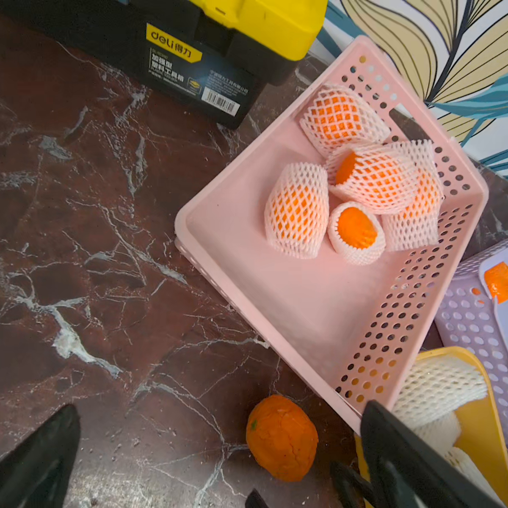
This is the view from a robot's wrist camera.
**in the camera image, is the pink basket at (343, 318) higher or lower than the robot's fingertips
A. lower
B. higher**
B.

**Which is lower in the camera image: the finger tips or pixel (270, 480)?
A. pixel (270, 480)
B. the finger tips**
A.

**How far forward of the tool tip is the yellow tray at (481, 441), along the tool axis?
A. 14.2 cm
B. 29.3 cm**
A.

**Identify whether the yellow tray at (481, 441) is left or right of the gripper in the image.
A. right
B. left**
A.

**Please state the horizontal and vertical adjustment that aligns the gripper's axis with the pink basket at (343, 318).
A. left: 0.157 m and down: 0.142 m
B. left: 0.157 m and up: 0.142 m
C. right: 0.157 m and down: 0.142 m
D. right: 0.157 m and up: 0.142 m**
C.

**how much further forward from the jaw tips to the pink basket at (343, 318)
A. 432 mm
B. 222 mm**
B.

